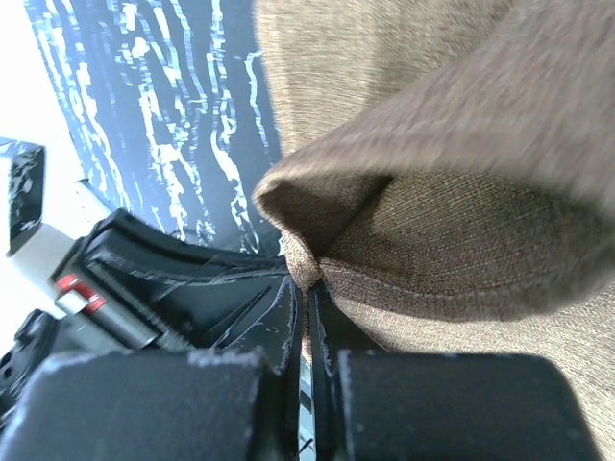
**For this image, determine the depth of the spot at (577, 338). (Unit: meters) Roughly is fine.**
0.11 meters

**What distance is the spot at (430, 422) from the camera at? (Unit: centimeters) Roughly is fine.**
3 centimeters

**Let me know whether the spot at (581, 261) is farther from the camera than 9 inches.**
no

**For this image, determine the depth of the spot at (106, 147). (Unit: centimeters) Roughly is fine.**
40 centimeters

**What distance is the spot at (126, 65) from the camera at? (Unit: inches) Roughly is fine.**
11 inches

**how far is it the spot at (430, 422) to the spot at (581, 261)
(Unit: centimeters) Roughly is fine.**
9 centimeters

